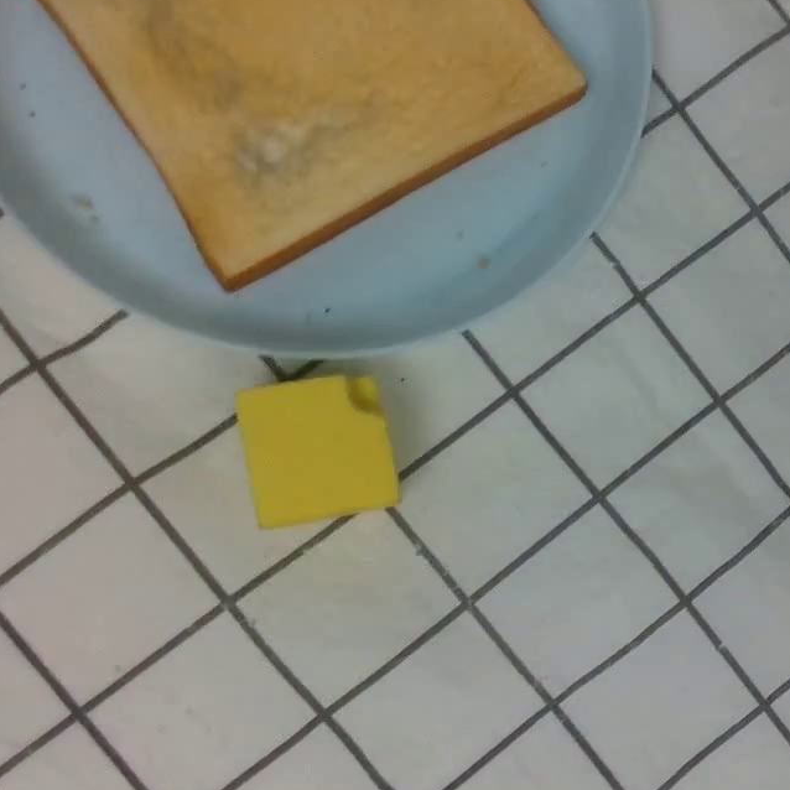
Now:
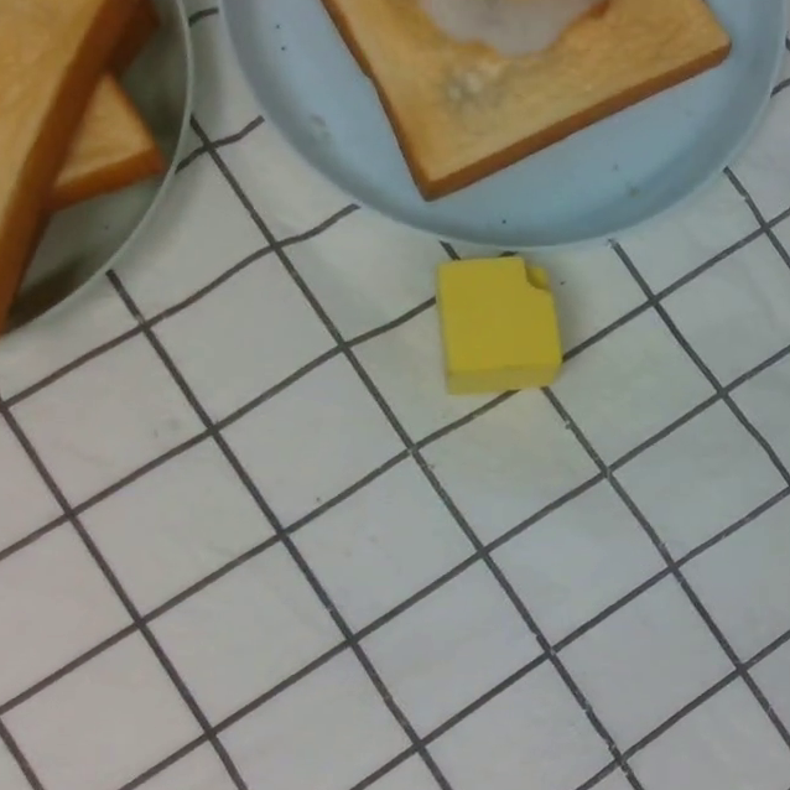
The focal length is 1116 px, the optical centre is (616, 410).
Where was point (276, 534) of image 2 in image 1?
[71, 714]
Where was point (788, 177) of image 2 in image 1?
[663, 235]
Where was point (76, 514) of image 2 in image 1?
out of view
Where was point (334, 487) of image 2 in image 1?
[136, 653]
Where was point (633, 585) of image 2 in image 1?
[506, 731]
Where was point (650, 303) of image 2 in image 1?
[509, 396]
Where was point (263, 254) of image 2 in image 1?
[23, 375]
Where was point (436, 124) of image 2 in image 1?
[228, 204]
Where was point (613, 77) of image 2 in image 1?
[447, 133]
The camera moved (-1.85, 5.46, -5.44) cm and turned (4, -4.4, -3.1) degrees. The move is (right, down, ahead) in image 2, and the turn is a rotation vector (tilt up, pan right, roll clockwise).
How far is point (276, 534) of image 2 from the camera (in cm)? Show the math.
Same point in image 1: (71, 714)
Lens distortion: small
Corrected for the turn = (71, 714) rotated by (-4, 4.4, 3.1) degrees = (146, 760)
Shift in y = 760 − 534 = 226 px
Pixels from centre = 760 − 410 = 350 px
Depth = (focal length × move down − pixels from centre × move ahead) / shift = (1116 × 5.46 − 350 × (-5.44)) / 226 = (6093.36 − (-1904)) / 226 = 7997.36 / 226 = 35.4 cm
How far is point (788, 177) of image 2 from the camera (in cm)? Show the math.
Same point in image 1: (663, 235)
Lens distortion: small
Corrected for the turn = (663, 235) rotated by (-4, 4.4, 3.1) degrees = (756, 318)
Shift in y = 318 − 177 = 141 px
Pixels from centre = 318 − 410 = -92 px
Depth = (focal length × move down − pixels from centre × move ahead) / shift = (1116 × 5.46 − (-92) × (-5.44)) / 141 = (6093.36 − 500.48) / 141 = 5592.88 / 141 = 39.7 cm
